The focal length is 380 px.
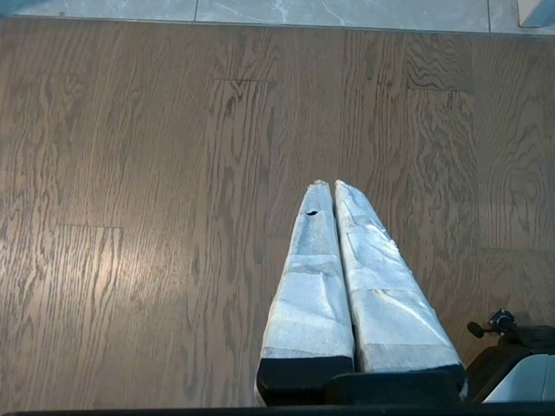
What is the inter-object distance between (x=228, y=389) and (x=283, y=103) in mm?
546

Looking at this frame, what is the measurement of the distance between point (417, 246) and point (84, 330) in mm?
623

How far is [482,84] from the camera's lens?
0.739 m

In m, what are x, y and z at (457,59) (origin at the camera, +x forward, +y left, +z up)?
(0.756, -0.371, 0.306)

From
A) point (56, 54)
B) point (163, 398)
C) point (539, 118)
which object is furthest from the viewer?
point (56, 54)

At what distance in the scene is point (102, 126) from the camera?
0.774m

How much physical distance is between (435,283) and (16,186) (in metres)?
0.820

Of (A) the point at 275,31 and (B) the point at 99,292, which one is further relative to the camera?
(A) the point at 275,31

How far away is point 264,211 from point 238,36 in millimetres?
387

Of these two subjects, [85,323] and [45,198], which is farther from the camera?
[45,198]

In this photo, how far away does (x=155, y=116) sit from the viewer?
0.772 meters

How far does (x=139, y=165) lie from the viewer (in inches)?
29.53

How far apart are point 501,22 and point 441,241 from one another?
0.495 metres

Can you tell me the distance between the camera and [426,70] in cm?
75.5

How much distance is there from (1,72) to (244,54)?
1.671 feet

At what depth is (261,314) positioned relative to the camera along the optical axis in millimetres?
671

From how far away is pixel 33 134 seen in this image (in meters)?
0.780

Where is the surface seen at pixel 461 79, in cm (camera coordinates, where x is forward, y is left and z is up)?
(74.5, -37.4, 26.2)

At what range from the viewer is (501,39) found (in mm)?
759

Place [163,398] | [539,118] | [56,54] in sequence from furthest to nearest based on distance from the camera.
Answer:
1. [56,54]
2. [539,118]
3. [163,398]

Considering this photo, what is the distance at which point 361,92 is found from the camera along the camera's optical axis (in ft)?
2.473

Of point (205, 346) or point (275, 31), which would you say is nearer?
point (205, 346)

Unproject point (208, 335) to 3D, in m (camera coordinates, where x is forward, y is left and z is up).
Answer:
(0.669, 0.123, -0.228)
